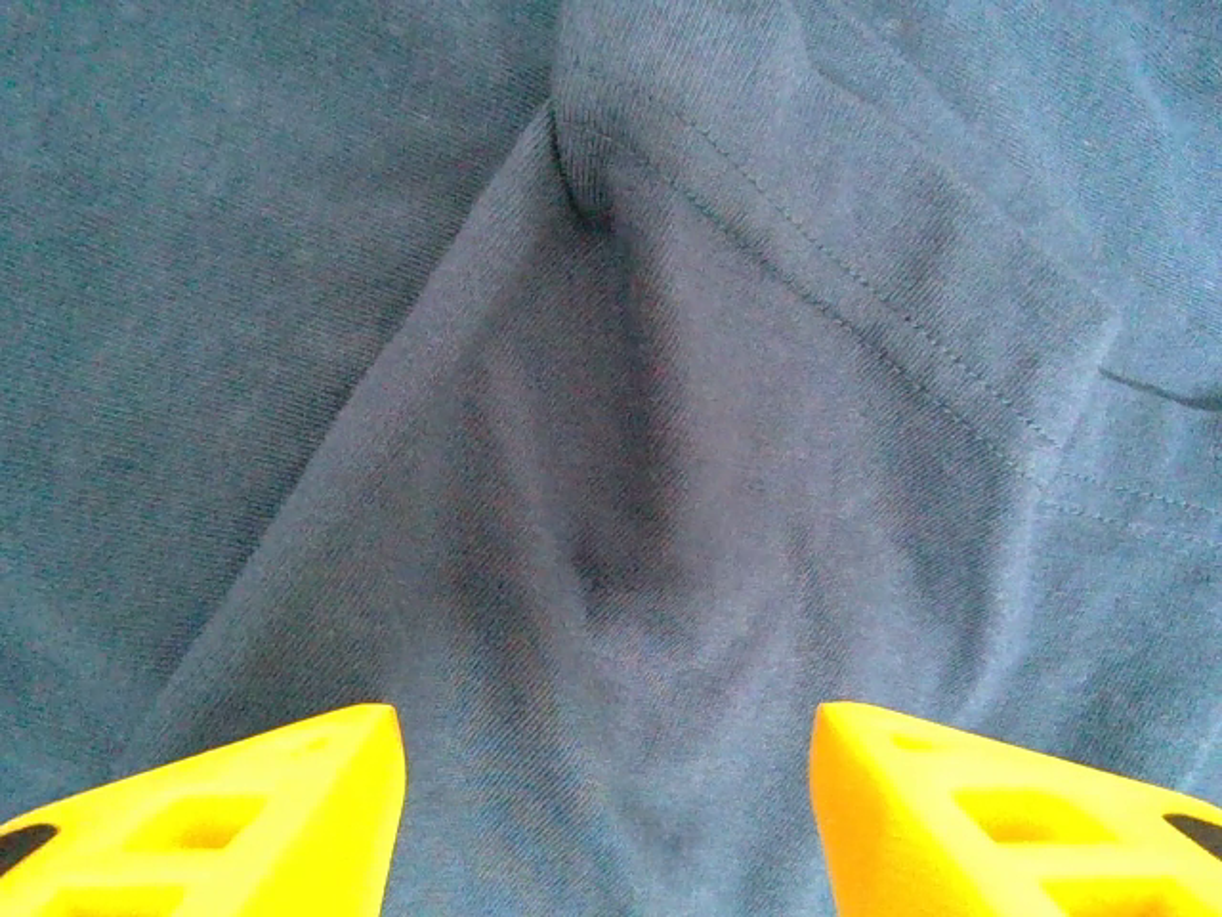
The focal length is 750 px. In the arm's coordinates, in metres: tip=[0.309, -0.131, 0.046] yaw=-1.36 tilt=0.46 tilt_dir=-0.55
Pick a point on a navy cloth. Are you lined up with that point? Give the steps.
Navy cloth: at (604, 386)
Spot straight below the gripper: (549, 665)
Offset right in the picture ≈ 0.008 m
Offset up in the picture ≈ 0.043 m
Picture right, in the arm's axes = (cos(yaw), sin(yaw)) = (cos(-1.36), sin(-1.36)) = (0.209, -0.978)
Picture up, in the arm's axes = (-sin(yaw), cos(yaw)) = (0.978, 0.209)
Move = offset right · picture right + offset up · picture up = 0.008 · (0.209, -0.978) + 0.043 · (0.978, 0.209) = (0.044, 0.001) m
Goal = tip + move = (0.309, -0.131) + (0.044, 0.001) = (0.353, -0.130) m
Length of the move = √(0.044² + 0.001²) = 0.044 m
Lined up (within 0.02 m)? 0.044 ≥ 0.02, so no
